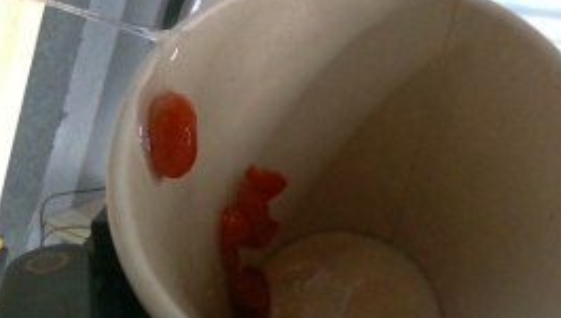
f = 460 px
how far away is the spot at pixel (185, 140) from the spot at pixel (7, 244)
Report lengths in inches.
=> 64.4 in
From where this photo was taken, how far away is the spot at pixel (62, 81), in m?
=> 1.449 m
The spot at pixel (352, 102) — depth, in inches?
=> 5.3 in
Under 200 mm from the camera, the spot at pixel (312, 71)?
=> yes
